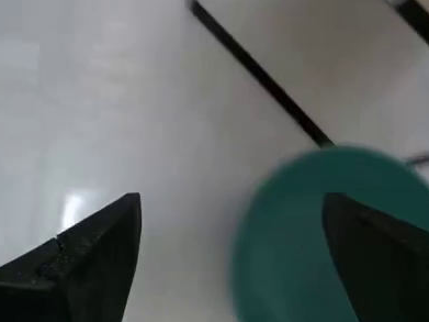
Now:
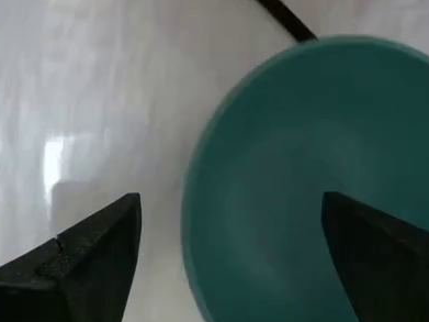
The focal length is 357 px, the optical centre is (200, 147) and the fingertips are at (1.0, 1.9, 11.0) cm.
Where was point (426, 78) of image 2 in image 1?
[404, 183]
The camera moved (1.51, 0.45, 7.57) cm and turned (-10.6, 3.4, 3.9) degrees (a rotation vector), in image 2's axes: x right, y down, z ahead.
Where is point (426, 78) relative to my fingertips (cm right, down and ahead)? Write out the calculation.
Match in image 1: (404, 183)
Lens distortion: small
Without the rotation = (404, 183) rotated by (10.6, -3.4, -3.9) degrees = (377, 104)
Shift in x = 377 - 426 = -49 px
Pixels from centre = 377 - 200 = 177 px
Depth = (focal length * move right - pixels from centre * move ahead) / shift = (357 * 1.51 - 177 * 7.57) / (-49) = (539.07 - 1339.89) / (-49) = -800.82 / (-49) = 16.3 cm
Right of the camera = (x - centre x) * depth / focal length = (426 - 200) * 16.3 / 357 = 10.3 cm
Down from the camera = (y - centre y) * depth / focal length = (78 - 147) * 16.3 / 357 = -3.2 cm
Offset = (right, down, depth) - fingertips = (10.3, -3.2, 16.3) - (1.0, 1.9, 11.0) = (9.3, -5.1, 5.3) cm
If I closed now, would that point be between the fingertips? no
